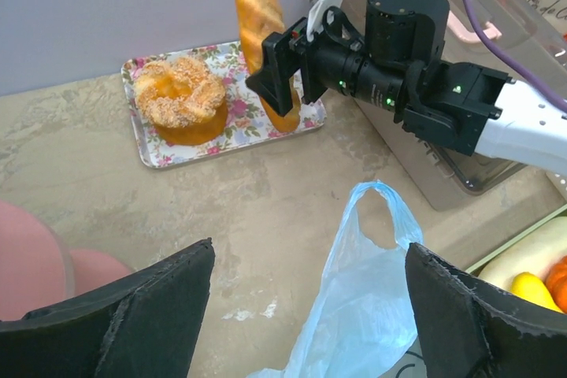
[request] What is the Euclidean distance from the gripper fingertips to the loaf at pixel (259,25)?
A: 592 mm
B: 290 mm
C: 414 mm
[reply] B
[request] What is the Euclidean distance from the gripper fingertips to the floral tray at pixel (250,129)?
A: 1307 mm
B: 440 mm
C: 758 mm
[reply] B
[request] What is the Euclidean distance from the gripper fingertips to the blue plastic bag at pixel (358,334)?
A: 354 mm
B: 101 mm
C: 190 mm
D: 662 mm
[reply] C
